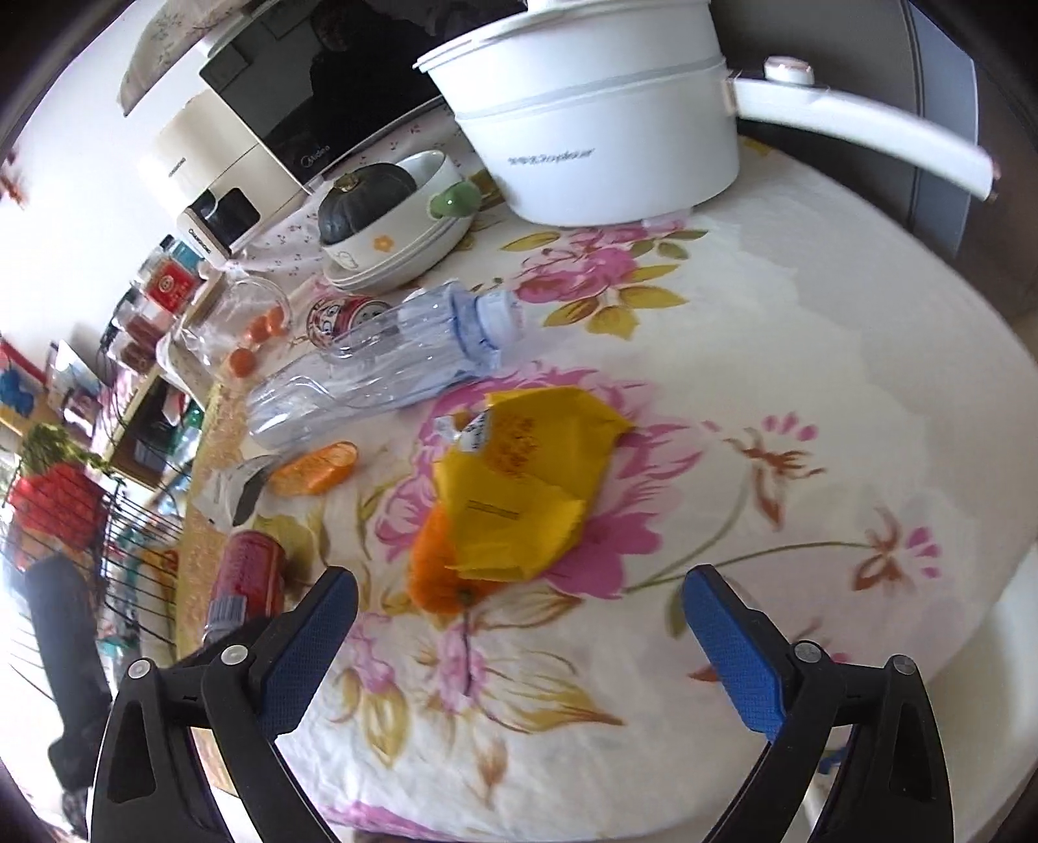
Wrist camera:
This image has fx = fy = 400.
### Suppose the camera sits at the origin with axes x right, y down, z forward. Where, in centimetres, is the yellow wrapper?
-0.2, 1.0, 16.1

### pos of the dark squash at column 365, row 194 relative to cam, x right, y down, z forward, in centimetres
-13.7, -22.9, 27.6

